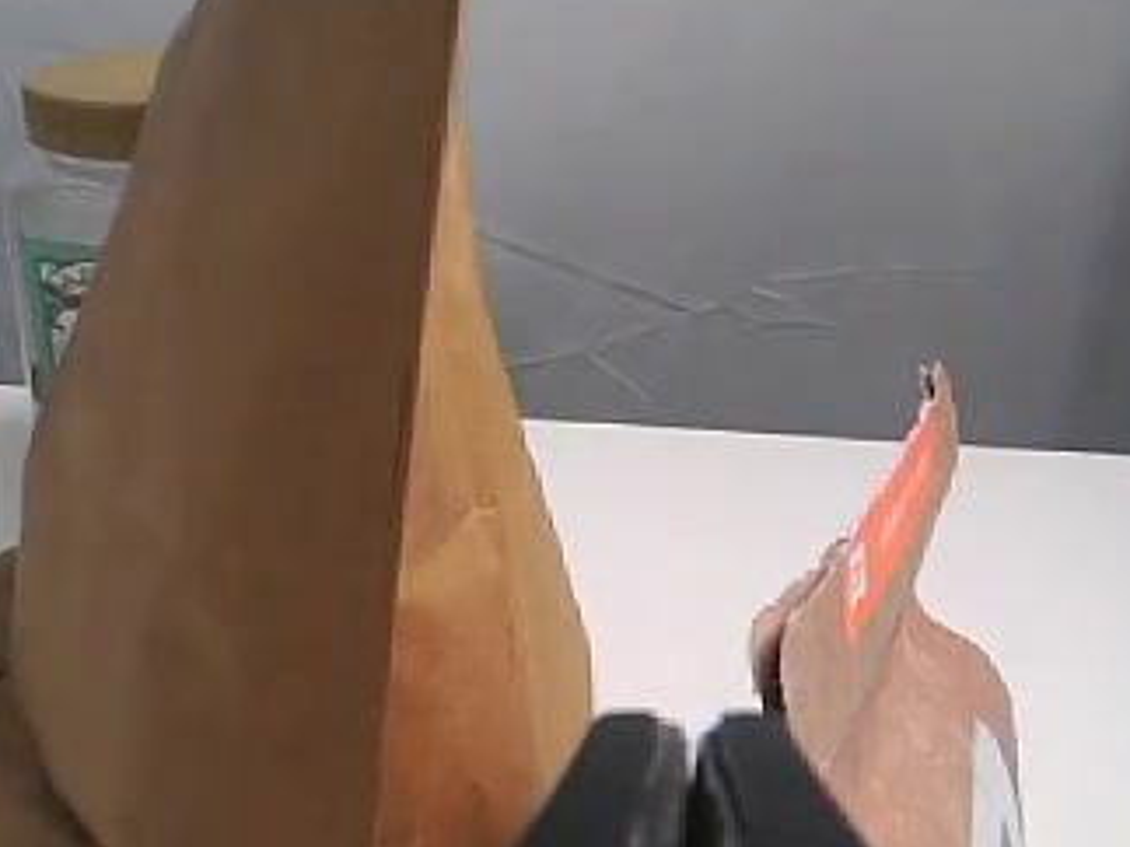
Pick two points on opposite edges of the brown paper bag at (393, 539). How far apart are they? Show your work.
True size ≈ 14.0 cm
Opposite edges: (71, 347), (585, 654)
Size in the image = sqrt((585 - 71)^2 + (654 - 347)^2) = 599 px
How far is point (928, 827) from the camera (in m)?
0.28
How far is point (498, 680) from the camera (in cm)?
31.9
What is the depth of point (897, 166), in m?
0.90
